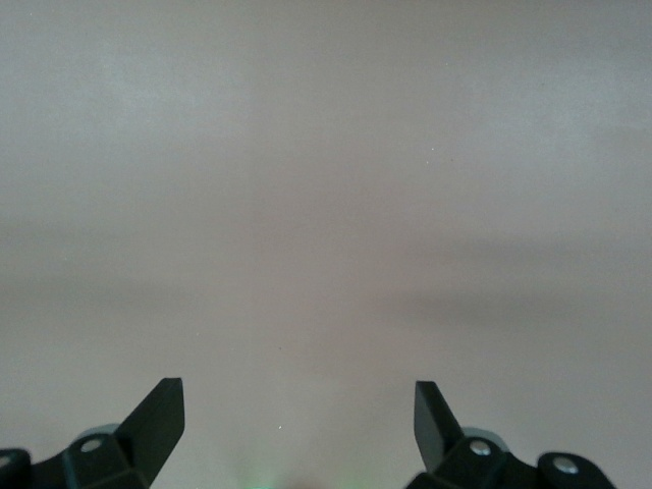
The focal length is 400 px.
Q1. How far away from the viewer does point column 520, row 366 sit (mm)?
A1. 614 millimeters

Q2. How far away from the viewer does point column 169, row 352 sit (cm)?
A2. 61.3 centimeters

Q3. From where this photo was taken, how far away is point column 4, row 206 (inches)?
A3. 22.2 inches

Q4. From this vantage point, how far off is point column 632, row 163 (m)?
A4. 0.545 meters

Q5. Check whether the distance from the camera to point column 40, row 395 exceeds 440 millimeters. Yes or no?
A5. yes

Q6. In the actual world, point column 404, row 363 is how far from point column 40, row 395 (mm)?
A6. 587 millimeters

